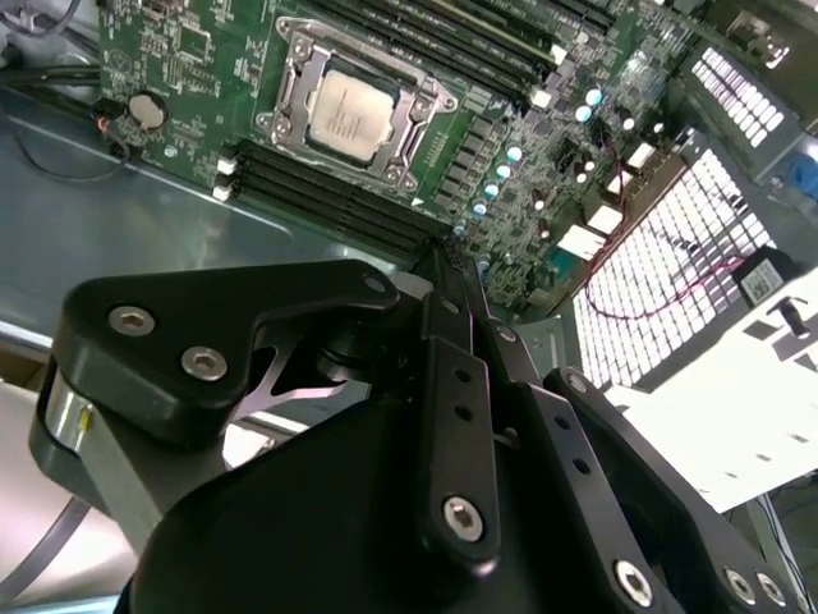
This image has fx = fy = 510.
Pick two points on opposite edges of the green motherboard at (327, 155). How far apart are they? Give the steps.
Physical span ≈ 29.8 cm
Edges: (139, 155), (620, 155)
Span in the image = 620 - 139 = 481 px
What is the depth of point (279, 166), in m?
0.318
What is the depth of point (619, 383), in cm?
21.9
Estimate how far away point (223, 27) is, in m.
0.267
